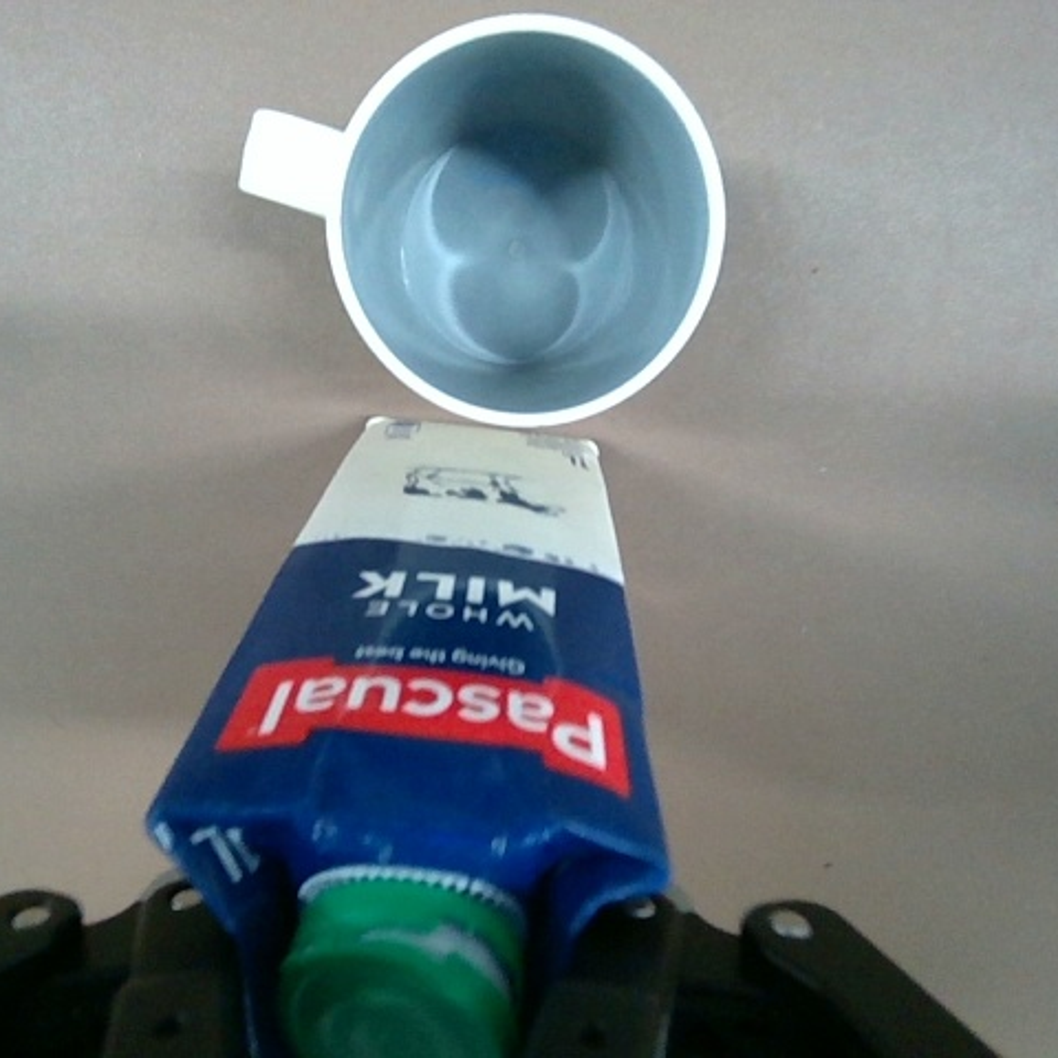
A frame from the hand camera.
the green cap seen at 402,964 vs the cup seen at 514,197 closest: the green cap
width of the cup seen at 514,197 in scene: 8 cm
